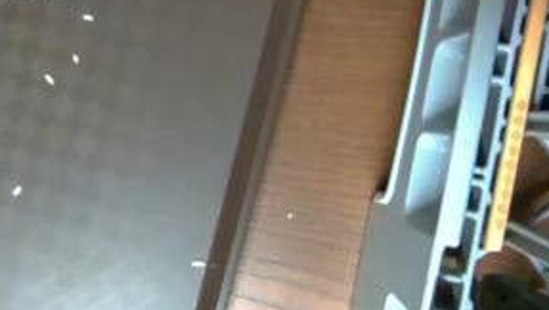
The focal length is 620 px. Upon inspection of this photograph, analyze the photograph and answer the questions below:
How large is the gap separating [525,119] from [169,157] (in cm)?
17.5

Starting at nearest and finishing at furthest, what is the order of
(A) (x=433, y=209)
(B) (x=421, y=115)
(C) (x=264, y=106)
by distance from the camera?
(A) (x=433, y=209)
(B) (x=421, y=115)
(C) (x=264, y=106)

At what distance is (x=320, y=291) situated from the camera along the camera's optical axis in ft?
1.14

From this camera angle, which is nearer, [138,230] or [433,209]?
[433,209]

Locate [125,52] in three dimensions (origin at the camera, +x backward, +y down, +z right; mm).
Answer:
(-333, -56, -82)

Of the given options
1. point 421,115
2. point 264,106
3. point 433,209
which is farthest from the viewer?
point 264,106

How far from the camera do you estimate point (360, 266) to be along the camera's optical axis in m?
0.34

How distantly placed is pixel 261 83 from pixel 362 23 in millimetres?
61

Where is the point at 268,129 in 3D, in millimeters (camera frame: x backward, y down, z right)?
(-338, -14, -4)

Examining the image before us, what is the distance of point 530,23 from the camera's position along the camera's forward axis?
316mm

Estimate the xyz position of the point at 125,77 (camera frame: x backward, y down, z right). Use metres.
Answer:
(-0.334, -0.043, -0.082)

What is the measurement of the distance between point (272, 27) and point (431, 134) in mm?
105

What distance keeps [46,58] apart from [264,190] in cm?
14.2

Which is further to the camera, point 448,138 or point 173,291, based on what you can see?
point 173,291

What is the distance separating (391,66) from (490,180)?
0.241 ft

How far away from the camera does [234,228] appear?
34.1 cm

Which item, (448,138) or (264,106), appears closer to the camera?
(448,138)

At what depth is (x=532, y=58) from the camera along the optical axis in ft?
1.04

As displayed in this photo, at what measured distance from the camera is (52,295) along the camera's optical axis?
0.34 meters

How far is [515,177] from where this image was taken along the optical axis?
0.34 meters

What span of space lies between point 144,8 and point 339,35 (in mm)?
106

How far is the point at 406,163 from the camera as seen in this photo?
0.969ft

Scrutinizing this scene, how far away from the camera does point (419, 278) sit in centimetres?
25.4
